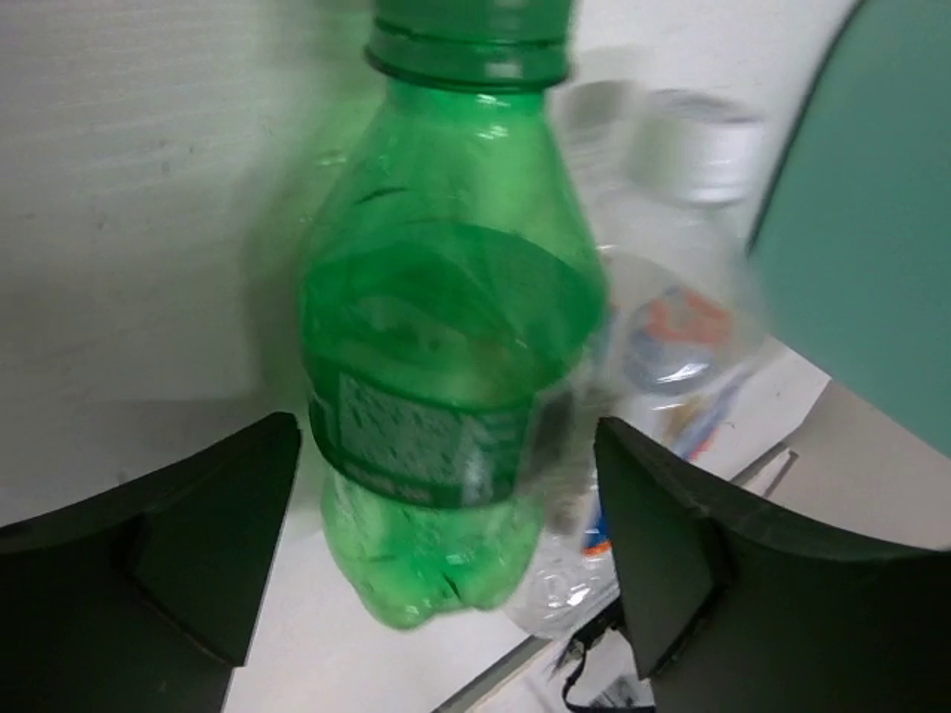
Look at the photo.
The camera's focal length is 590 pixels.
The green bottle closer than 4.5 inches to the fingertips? Yes
